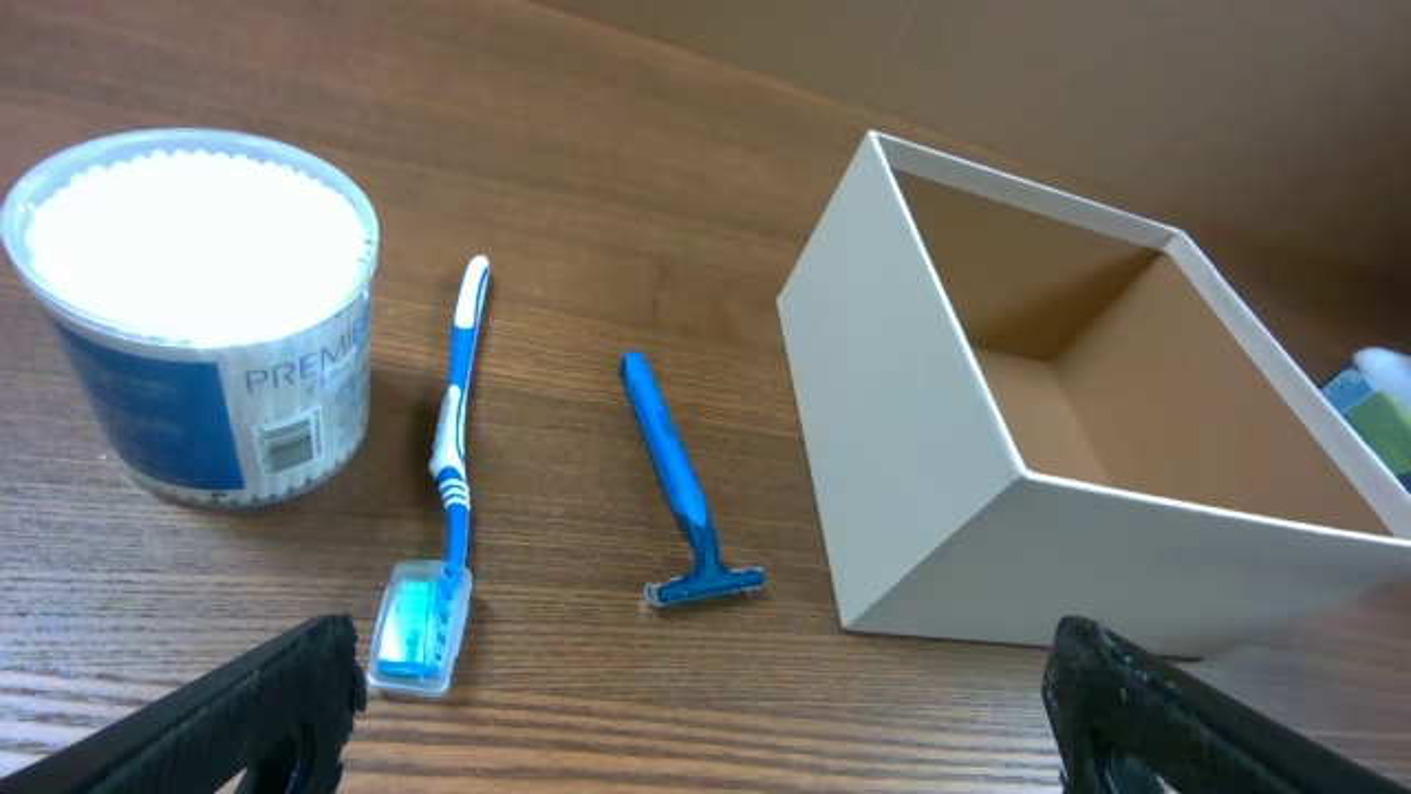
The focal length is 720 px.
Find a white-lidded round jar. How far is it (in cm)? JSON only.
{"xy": [201, 312], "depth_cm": 17.3}
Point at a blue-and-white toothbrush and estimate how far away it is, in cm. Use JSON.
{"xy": [453, 444], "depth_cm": 25.0}
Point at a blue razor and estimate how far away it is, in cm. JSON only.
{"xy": [673, 473], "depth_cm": 26.9}
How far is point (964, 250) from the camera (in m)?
0.361
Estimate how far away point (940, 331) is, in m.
0.236
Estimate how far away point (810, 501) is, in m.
0.301
